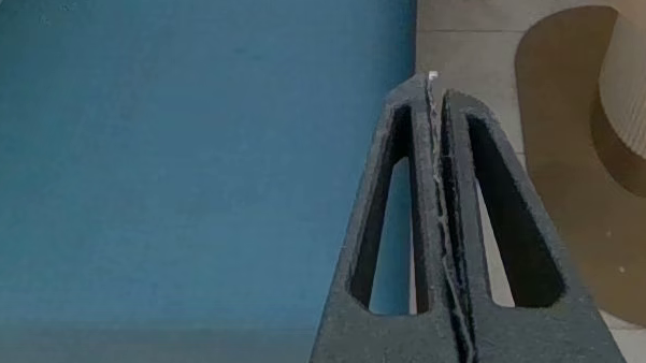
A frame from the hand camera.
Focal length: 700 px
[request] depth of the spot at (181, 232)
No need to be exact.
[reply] Roughly 61cm.
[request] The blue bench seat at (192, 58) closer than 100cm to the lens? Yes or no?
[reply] Yes
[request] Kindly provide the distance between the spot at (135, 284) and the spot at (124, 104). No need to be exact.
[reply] Around 21cm, point to point.
